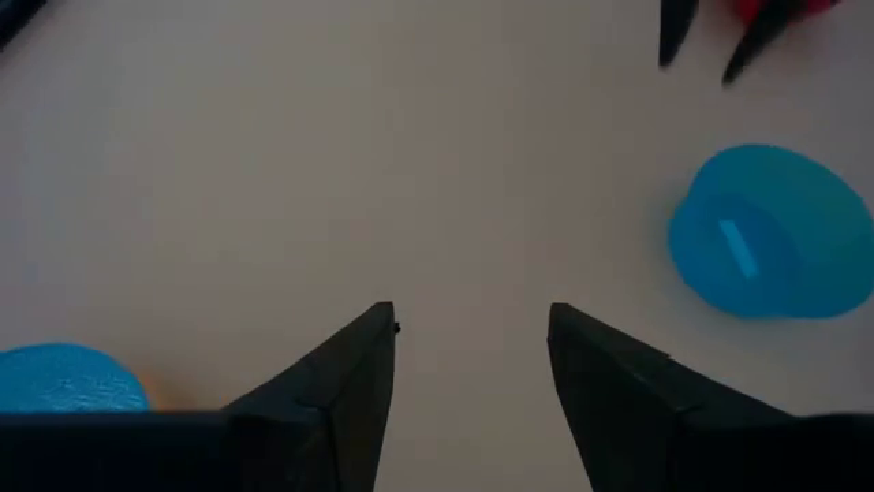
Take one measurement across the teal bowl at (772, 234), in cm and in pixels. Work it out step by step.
True size ≈ 12.4 cm
Edge pixels: (770, 146), (770, 317)
Size in the image = 317 − 146 = 171 px
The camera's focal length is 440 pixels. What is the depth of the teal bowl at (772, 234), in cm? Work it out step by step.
Depth = focal length × true size ÷ size in the image = 440 × 12.4 ÷ 171 = 31.9 cm
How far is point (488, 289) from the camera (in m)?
0.309
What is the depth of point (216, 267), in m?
0.304
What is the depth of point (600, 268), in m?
0.319
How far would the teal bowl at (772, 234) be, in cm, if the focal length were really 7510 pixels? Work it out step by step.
Depth = focal length × true size ÷ size in the image = 7510 × 12.4 ÷ 171 = 544.6 cm
